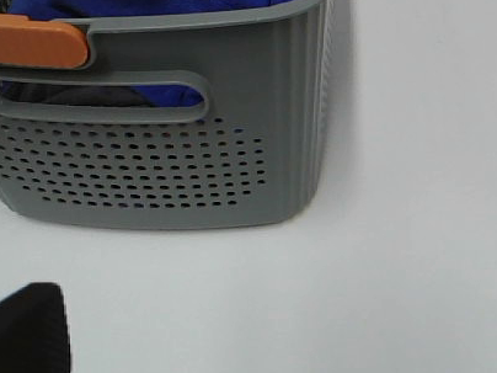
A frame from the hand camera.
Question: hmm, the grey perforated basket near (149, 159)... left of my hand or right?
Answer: For the grey perforated basket near (149, 159), it's left.

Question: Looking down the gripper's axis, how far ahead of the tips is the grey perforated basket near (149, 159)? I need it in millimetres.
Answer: I'd say 236 millimetres.

